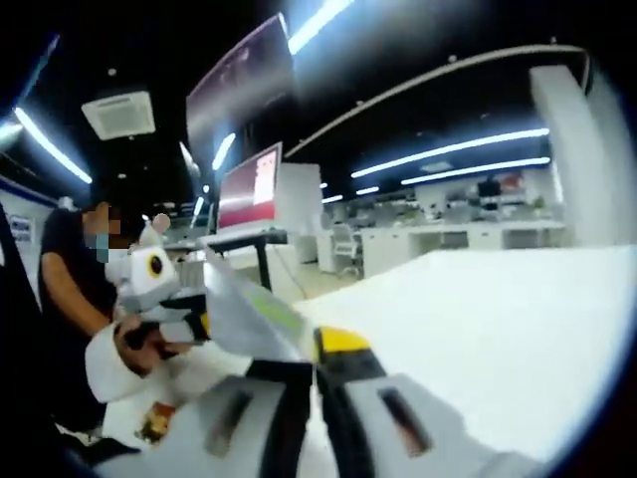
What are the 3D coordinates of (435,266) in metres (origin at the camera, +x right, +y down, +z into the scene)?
(0.409, 0.105, 0.633)

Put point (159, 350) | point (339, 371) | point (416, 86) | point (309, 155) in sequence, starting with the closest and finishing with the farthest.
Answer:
point (339, 371) < point (159, 350) < point (416, 86) < point (309, 155)

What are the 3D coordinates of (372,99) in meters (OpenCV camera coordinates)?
(0.798, -1.961, 2.443)

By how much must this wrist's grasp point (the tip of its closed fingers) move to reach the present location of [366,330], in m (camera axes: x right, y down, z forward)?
(0.070, 0.098, 0.182)

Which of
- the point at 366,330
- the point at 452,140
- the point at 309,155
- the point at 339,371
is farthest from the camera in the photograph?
the point at 309,155

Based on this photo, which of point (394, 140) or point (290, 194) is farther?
point (290, 194)

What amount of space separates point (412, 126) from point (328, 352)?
412.4cm

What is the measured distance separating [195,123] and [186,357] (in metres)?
0.867

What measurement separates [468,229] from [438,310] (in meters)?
2.099

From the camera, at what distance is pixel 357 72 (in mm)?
1934

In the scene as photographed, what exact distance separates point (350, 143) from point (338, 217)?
1.882 metres

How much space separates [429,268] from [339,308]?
15.38 inches

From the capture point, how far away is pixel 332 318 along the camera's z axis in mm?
376

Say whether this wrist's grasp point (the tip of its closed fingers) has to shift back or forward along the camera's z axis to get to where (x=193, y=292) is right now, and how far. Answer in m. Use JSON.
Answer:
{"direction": "forward", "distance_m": 0.089}

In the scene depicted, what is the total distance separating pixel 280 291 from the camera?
75.52 inches

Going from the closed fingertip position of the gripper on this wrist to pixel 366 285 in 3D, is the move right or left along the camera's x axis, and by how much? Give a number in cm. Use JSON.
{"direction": "right", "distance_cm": 12.7}

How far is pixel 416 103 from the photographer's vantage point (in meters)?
2.440

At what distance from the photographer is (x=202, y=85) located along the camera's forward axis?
23.76 inches

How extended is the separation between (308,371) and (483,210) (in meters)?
5.205

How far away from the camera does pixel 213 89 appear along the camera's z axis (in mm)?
578

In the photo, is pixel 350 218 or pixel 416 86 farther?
pixel 350 218

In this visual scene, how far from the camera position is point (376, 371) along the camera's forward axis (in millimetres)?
63

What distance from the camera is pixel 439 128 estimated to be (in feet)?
10.025

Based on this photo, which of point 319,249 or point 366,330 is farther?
point 319,249

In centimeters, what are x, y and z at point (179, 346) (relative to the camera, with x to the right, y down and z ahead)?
(-17.2, 13.8, 19.2)

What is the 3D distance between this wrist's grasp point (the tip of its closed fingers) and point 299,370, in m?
0.064

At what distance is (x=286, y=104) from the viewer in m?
2.610
